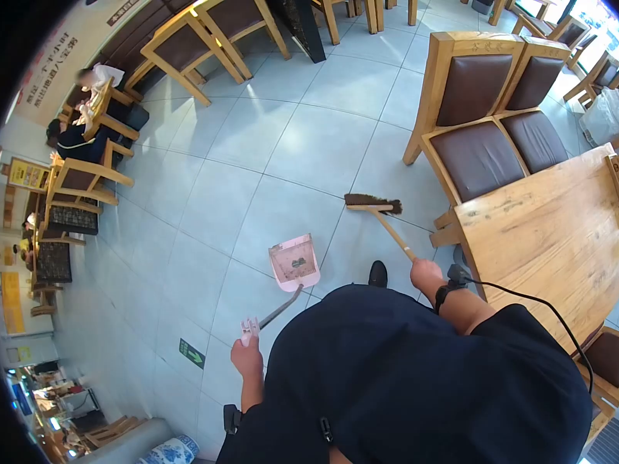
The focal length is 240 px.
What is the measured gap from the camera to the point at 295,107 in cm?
159.7

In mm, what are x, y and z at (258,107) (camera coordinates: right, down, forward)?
(-431, -1005, 1700)

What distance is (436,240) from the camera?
1206 millimetres

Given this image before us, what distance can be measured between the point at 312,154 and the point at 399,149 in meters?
0.567

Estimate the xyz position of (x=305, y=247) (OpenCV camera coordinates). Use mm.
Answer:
(-20, 87, 1300)

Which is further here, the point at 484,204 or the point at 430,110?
the point at 430,110

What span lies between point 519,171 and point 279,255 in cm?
133.1

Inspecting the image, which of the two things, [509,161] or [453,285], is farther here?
[509,161]

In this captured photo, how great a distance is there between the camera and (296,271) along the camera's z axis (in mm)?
1321

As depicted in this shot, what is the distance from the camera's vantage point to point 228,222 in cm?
160.9

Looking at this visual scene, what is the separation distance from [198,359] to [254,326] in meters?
1.412

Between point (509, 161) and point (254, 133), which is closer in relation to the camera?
point (509, 161)

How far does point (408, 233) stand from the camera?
1296 millimetres

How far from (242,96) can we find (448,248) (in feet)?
6.522

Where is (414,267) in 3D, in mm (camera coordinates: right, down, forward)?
(280, 94, 588)

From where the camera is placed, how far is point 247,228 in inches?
61.51

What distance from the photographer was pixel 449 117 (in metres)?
0.779

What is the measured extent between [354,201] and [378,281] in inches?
19.40

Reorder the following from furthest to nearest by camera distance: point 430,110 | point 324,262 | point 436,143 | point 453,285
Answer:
point 324,262
point 436,143
point 430,110
point 453,285

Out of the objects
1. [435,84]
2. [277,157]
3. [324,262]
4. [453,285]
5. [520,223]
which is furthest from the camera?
[277,157]

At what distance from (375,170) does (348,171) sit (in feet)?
0.539

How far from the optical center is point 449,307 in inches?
14.89

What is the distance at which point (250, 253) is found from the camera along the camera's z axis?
1.549 metres
